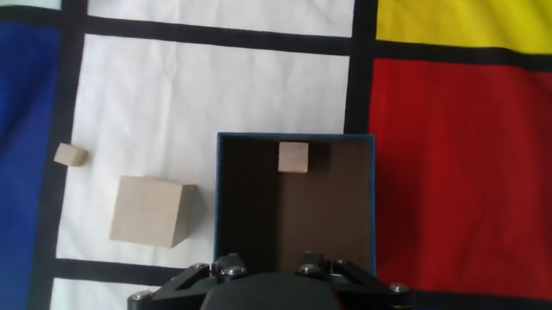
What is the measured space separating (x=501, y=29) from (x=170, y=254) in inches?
17.31

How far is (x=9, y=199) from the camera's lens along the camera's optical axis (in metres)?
0.416

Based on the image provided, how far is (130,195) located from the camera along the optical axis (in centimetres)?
36.2

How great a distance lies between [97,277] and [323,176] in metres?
0.260

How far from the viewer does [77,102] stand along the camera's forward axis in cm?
42.6

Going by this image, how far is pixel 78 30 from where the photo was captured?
0.431m

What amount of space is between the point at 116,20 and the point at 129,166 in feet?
0.537

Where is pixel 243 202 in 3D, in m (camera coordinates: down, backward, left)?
(0.055, -0.416, 0.037)

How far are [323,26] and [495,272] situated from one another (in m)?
0.325

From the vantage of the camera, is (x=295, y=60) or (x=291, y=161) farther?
(x=295, y=60)

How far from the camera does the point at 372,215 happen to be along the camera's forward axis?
35.1 centimetres

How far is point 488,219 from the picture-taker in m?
0.420

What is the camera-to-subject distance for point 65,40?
1.410 ft

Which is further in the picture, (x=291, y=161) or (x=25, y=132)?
(x=25, y=132)

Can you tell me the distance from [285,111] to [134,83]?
0.552ft

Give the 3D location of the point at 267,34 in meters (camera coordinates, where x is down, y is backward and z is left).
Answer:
(-0.130, -0.435, 0.012)

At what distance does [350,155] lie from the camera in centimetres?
42.2

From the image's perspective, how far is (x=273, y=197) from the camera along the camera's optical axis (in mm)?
417

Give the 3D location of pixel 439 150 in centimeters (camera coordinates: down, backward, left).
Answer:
(-0.1, -42.6, -17.5)

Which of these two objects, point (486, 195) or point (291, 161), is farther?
point (486, 195)

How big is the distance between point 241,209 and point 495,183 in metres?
0.275
